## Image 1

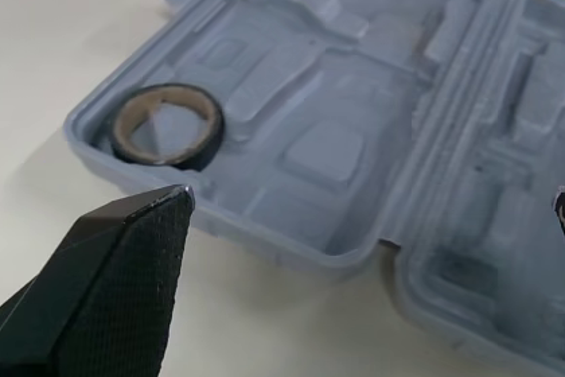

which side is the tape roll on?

left

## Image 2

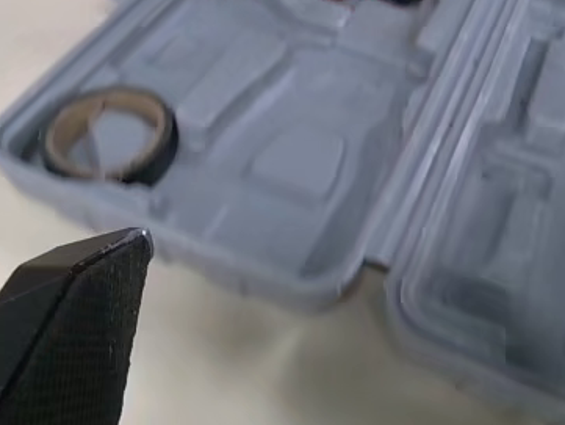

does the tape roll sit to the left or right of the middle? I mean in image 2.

left

